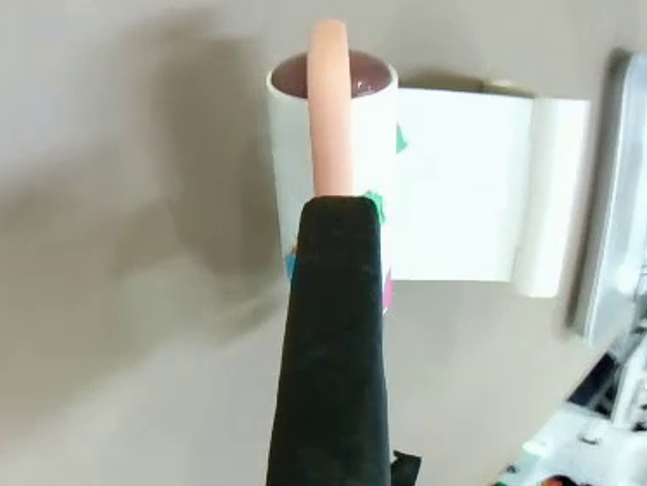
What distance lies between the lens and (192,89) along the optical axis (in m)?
0.228

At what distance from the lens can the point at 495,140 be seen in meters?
0.316

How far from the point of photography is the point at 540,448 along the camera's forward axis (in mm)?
984

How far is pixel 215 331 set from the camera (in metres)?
0.265

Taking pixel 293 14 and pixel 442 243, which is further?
pixel 442 243

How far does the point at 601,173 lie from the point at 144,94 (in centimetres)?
57.8

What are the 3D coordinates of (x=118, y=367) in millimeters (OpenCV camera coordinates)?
(-79, 47, 230)

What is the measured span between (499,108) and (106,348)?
0.726ft

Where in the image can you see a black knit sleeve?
(329, 379)

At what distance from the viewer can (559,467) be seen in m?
0.978

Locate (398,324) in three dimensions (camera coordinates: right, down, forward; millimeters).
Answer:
(47, 50, 388)

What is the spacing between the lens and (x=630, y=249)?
888mm

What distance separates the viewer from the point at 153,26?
0.680 ft

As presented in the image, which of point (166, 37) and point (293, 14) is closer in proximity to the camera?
point (166, 37)

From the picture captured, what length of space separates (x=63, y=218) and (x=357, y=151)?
10.0 centimetres

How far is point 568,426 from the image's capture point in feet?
3.222

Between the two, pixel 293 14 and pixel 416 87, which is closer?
pixel 293 14

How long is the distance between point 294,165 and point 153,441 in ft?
0.437
